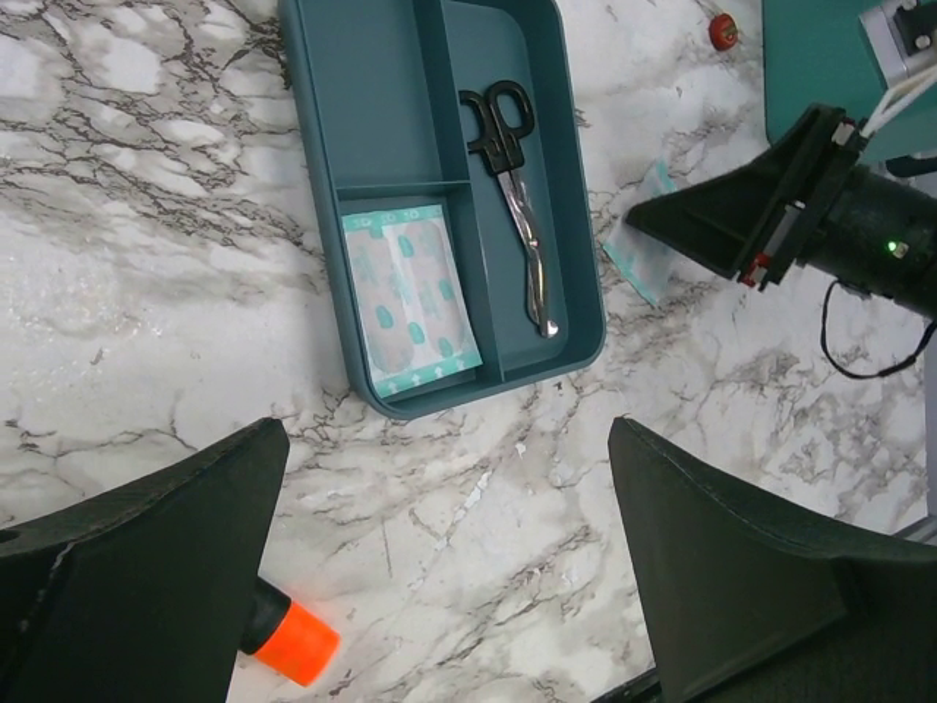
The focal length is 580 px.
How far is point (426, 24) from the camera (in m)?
0.291
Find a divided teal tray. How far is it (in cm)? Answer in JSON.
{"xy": [378, 66], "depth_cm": 28.6}
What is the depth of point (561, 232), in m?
0.347
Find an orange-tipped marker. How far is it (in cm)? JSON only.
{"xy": [284, 636], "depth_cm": 24.7}
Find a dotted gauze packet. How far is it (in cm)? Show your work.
Location: (412, 303)
Edges: (385, 211), (429, 383)
Apparent size = √((429 − 385)² + (383 − 211)²) = 178 px
Actual size ≈ 9.0 cm
Depth = focal length × actual size / apparent size = 580 × 9.0 / 178 = 29.3 cm
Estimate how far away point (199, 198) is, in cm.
24.3
